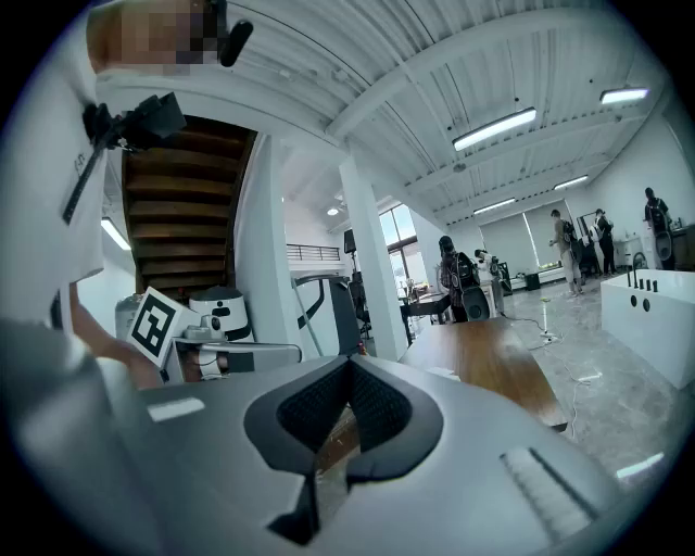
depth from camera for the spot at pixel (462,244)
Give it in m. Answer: Approximately 5.055 metres.
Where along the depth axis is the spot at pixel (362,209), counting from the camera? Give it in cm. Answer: It's about 157.6 centimetres away.
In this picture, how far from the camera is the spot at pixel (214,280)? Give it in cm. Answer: It's roughly 206.4 centimetres from the lens.
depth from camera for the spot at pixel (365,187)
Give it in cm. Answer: It's 164.1 centimetres away.
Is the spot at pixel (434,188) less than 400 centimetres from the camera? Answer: yes
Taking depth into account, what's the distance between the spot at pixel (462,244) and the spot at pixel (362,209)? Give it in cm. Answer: The distance is about 519.4 centimetres.
